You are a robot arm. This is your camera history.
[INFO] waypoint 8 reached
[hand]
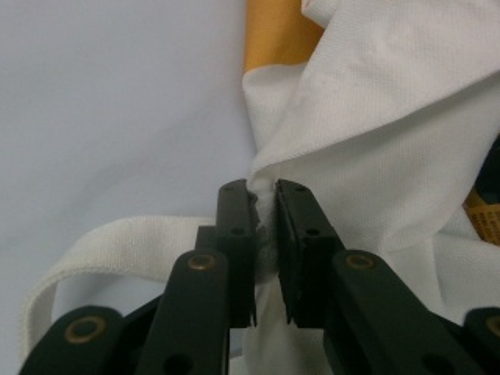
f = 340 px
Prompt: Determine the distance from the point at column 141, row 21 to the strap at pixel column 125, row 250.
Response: 4.3 inches

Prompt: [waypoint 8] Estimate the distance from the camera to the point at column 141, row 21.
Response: 5.9 inches

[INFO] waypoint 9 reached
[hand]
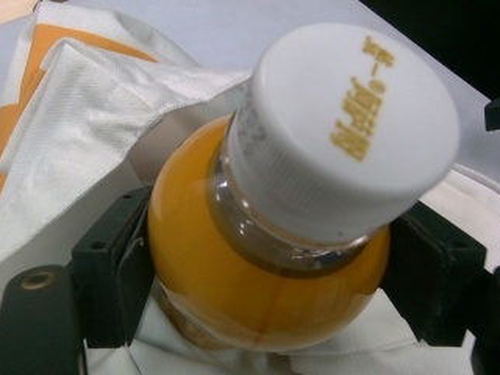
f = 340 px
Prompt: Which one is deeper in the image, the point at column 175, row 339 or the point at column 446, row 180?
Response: the point at column 446, row 180

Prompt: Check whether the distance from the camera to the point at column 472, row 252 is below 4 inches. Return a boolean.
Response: true

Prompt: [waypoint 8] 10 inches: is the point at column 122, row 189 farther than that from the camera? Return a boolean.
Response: false

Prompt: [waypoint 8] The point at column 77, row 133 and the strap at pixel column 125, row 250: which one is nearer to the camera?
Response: the strap at pixel column 125, row 250

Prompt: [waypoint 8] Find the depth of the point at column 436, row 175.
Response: 3.8 inches

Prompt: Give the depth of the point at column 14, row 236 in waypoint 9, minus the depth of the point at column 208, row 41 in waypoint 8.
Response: -1.9 inches

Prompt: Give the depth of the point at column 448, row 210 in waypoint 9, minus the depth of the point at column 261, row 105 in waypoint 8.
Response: 2.1 inches

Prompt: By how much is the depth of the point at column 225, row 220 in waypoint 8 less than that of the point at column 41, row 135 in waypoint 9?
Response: 1.5 inches

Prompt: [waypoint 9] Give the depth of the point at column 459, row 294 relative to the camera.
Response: 2.8 inches

